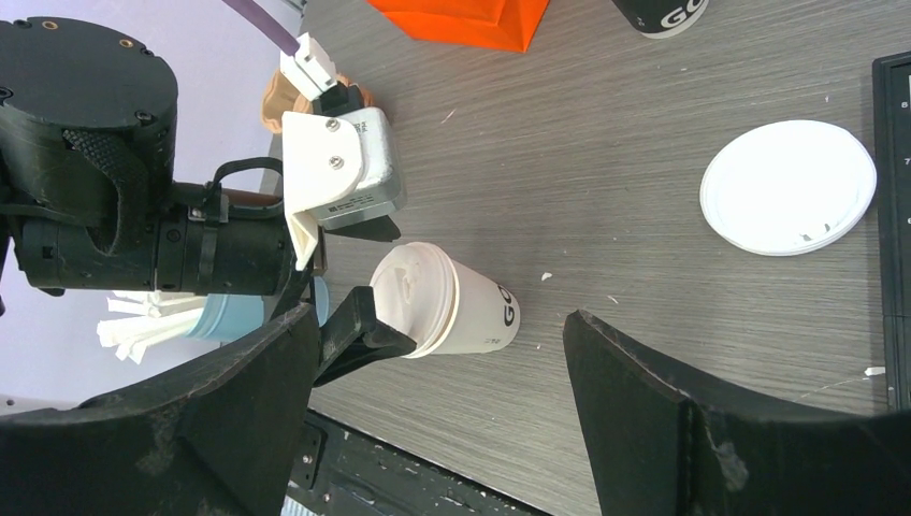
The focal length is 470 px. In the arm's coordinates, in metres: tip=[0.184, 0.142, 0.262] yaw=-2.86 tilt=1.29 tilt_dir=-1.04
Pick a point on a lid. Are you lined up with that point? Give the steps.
Lid: pixel (789, 182)
Going straight down, the gripper lands at: (668, 375)
Offset right in the image: about 0.097 m
Offset up in the image: about 0.119 m
Image right, in the arm's axes = (cos(yaw), sin(yaw)) = (cos(-2.86), sin(-2.86)) = (-0.961, -0.278)
Image up, in the arm's axes = (-sin(yaw), cos(yaw)) = (0.278, -0.961)
Move = offset right * image right + offset up * image up = 0.097 * (-0.961, -0.278) + 0.119 * (0.278, -0.961) = (-0.060, -0.141) m
Goal = tip + move = (0.184, 0.142) + (-0.060, -0.141) = (0.124, 0.001) m
Distance to move = sqrt((-0.060)^2 + (-0.141)^2) = 0.153 m
Lined up (within 0.02 m)? 0.153 >= 0.02, so no
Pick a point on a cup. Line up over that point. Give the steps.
Cup: pixel (444, 305)
Going straight down, the gripper lands at: (668, 375)
Offset right in the image: about -0.111 m
Offset up in the image: about 0.047 m
Image right, in the arm's axes = (cos(yaw), sin(yaw)) = (cos(-2.86), sin(-2.86)) = (-0.961, -0.278)
Image up, in the arm's axes = (-sin(yaw), cos(yaw)) = (0.278, -0.961)
Move = offset right * image right + offset up * image up = -0.111 * (-0.961, -0.278) + 0.047 * (0.278, -0.961) = (0.120, -0.014) m
Goal = tip + move = (0.184, 0.142) + (0.120, -0.014) = (0.304, 0.128) m
Distance to move = sqrt(0.120^2 + (-0.014)^2) = 0.121 m
Lined up already (within 0.02 m)? 0.121 >= 0.02, so no
